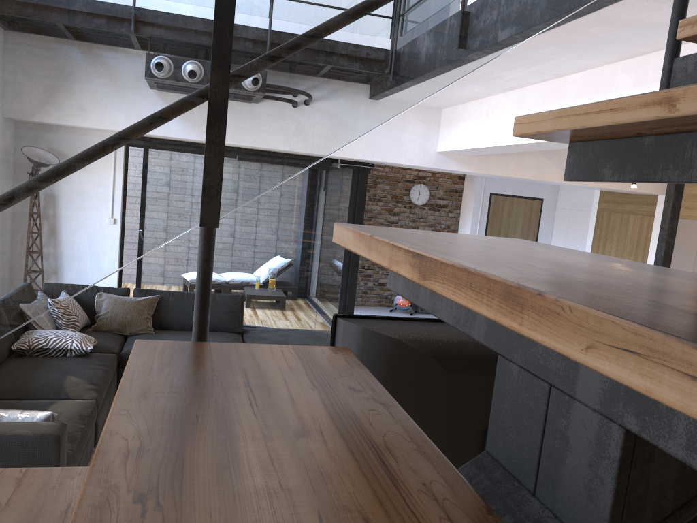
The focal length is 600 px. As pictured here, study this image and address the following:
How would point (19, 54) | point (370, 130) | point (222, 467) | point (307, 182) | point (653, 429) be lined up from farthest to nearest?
point (307, 182) > point (370, 130) > point (19, 54) > point (222, 467) > point (653, 429)

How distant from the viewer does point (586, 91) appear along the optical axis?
4.01 meters

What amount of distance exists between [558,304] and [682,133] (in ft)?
1.63

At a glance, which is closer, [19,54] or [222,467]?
[222,467]

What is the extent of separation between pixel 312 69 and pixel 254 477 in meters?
0.62

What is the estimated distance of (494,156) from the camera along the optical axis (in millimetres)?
6601

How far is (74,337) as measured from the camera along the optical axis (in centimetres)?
426

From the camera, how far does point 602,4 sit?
2726 millimetres

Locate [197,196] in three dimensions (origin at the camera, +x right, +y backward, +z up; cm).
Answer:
(-22, -88, 11)

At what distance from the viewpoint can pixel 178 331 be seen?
17.0ft

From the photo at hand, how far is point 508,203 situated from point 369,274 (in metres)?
2.62

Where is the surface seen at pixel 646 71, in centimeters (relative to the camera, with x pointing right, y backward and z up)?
(172, -348, 115)

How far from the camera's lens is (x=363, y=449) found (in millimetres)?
553

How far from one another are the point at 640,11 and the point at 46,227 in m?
2.87

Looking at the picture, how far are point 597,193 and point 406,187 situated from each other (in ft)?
10.00

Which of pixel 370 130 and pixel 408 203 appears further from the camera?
pixel 408 203

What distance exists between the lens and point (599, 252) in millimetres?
8394

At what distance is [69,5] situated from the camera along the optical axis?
0.80 meters

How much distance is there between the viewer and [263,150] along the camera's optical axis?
0.89m

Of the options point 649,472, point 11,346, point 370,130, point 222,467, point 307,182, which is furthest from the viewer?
point 307,182

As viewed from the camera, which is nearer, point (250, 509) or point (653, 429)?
point (653, 429)

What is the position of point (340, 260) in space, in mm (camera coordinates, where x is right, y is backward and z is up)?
(-90, -6963, 119)

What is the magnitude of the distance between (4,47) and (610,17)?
287cm
